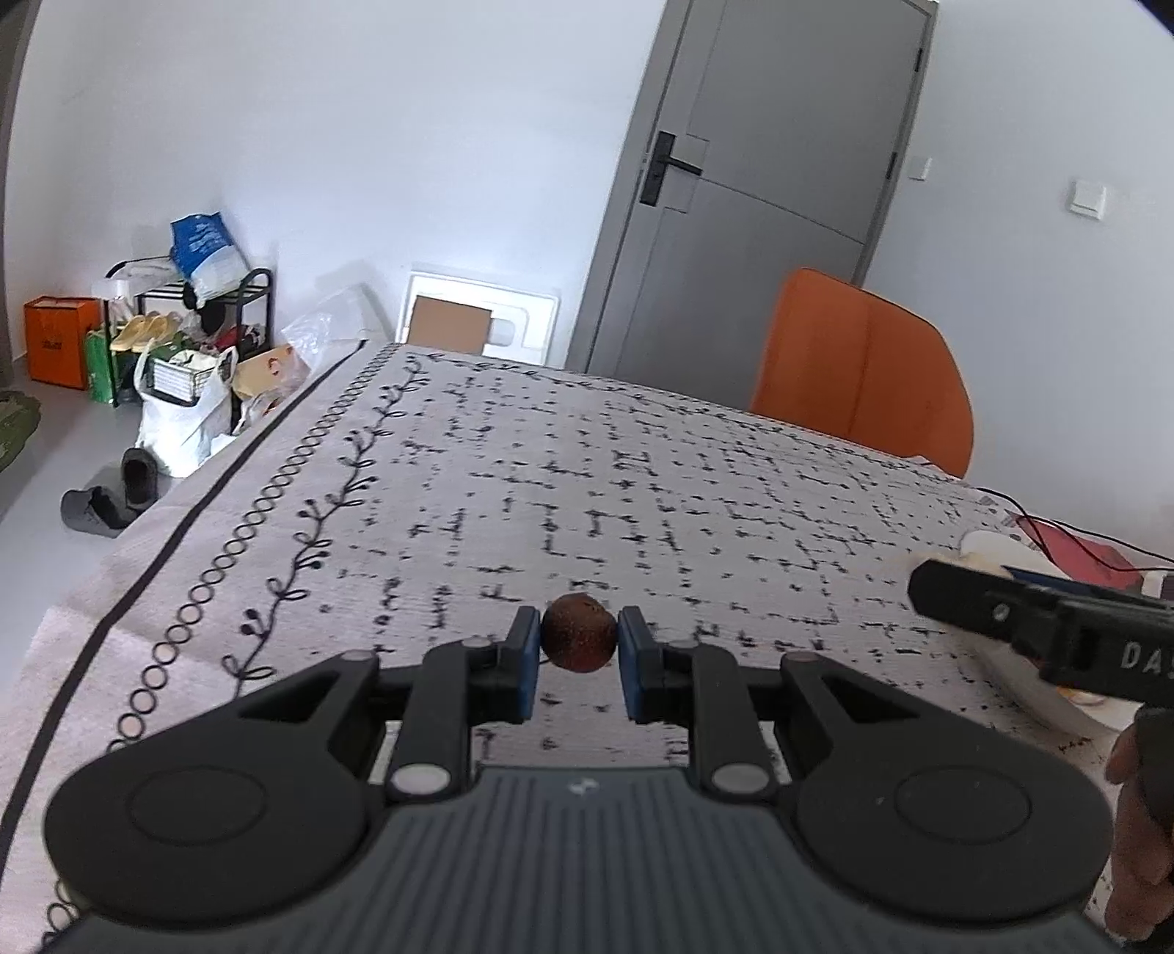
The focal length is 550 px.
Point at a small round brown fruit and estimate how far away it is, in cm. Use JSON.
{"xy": [578, 641], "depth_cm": 13.3}
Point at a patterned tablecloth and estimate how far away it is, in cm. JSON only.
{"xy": [588, 485], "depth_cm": 31.3}
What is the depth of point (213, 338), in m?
1.392
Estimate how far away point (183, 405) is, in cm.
116.4
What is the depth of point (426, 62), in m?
1.154
